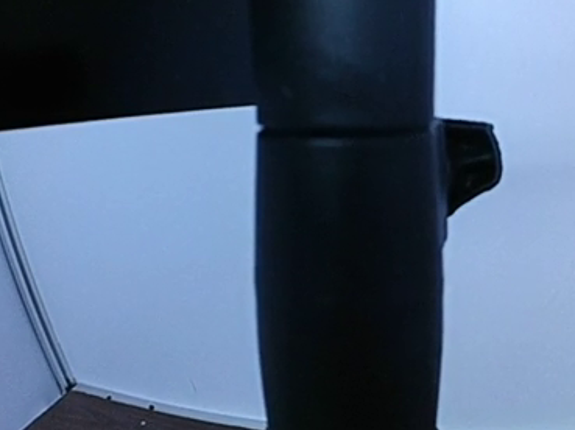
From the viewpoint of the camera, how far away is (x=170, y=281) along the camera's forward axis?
27.93 inches

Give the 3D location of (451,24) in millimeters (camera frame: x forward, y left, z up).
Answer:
(465, -155, 181)

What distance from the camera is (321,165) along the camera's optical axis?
0.04m

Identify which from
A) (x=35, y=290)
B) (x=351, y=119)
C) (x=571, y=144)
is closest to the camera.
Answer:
(x=351, y=119)

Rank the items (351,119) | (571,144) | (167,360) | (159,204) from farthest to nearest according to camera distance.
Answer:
(167,360) → (159,204) → (571,144) → (351,119)

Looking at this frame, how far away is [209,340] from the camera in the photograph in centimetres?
71.3

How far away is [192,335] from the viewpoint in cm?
72.5

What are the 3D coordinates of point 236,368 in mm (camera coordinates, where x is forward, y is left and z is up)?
(710, 73, -211)

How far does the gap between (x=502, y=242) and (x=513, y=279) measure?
0.04m

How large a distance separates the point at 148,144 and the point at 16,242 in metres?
0.37

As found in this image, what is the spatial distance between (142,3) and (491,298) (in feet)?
1.71

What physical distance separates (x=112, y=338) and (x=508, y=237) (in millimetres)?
611

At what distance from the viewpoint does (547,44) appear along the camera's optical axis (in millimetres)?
431

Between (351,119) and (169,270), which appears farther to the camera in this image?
(169,270)

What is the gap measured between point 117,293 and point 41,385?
29.8 cm

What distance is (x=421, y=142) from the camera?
46 millimetres

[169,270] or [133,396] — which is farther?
[133,396]

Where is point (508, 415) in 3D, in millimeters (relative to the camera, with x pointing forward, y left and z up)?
(563, -255, -245)

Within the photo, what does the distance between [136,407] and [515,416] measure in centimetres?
55.9

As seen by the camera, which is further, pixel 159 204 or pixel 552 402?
pixel 159 204

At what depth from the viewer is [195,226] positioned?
0.66 meters

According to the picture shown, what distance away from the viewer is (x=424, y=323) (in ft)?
0.16

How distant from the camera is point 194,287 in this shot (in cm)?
69.6
